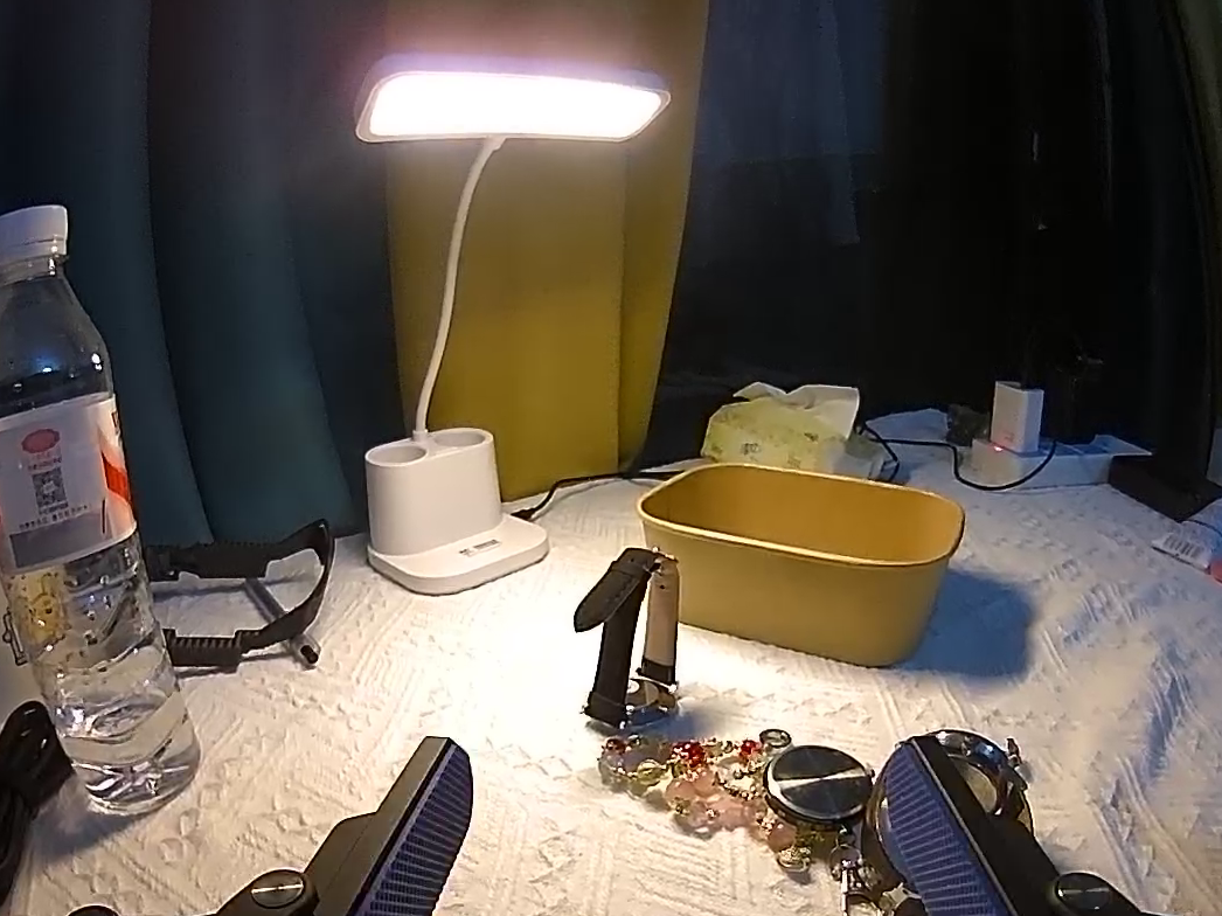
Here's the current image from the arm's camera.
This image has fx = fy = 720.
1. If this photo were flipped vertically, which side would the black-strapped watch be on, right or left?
left
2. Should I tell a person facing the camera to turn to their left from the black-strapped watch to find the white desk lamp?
yes
